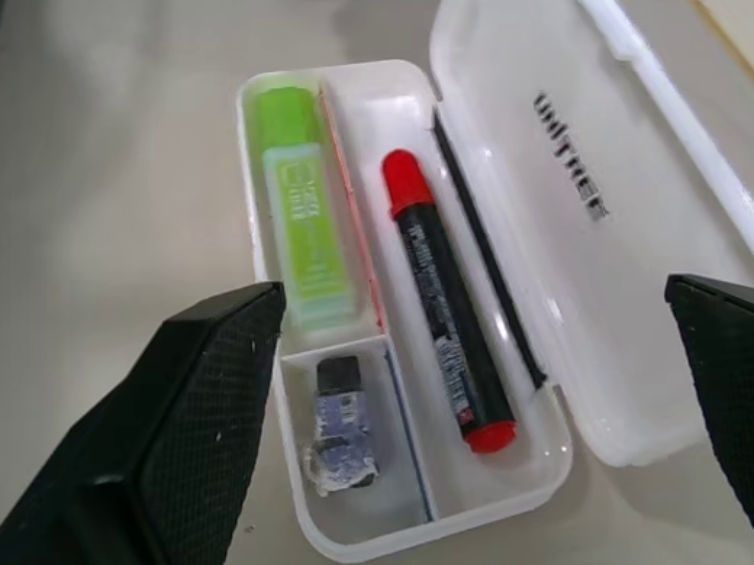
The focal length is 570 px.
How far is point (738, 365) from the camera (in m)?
0.080
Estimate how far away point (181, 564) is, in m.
0.061
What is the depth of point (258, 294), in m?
0.091
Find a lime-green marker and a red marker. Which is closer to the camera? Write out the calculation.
Lime-green marker: pixel (287, 129), depth ≈ 24.1 cm
Red marker: pixel (477, 400), depth ≈ 18.1 cm
Depths: 18.1 < 24.1
Answer: red marker
